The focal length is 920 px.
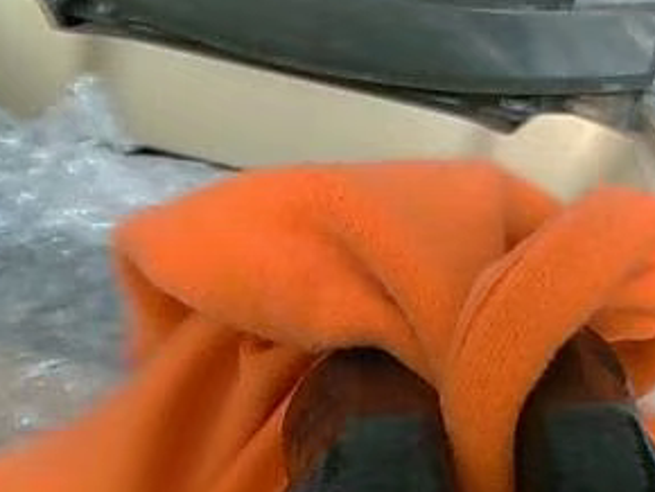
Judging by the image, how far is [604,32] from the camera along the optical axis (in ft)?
1.761

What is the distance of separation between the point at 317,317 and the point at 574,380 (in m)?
0.027

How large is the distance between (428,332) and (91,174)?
0.213 m

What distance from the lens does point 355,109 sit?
1.916 feet

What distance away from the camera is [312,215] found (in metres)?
0.095

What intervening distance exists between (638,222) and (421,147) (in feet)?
1.619

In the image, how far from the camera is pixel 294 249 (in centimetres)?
9.5

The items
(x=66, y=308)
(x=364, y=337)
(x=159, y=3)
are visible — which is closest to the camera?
(x=364, y=337)

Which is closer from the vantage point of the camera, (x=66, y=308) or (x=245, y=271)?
(x=245, y=271)

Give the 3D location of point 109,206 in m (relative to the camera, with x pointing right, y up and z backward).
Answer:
(-0.061, 0.011, -0.264)

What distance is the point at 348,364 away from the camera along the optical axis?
81 mm

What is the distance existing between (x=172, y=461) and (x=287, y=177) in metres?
0.037

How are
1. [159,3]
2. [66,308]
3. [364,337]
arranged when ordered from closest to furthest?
1. [364,337]
2. [66,308]
3. [159,3]

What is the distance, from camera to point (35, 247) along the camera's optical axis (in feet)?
0.830

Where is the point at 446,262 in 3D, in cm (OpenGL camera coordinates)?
(1.1, -0.2, -8.2)

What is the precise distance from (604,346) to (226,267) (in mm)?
42

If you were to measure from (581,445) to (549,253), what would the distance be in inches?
0.77

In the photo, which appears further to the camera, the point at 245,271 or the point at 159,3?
the point at 159,3

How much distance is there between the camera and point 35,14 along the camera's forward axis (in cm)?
58.4

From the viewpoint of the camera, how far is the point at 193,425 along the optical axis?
110mm

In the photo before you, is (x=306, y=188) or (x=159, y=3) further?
(x=159, y=3)

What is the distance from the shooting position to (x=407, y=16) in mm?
558

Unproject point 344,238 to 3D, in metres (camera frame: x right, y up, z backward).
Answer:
(0.002, 0.001, -0.090)
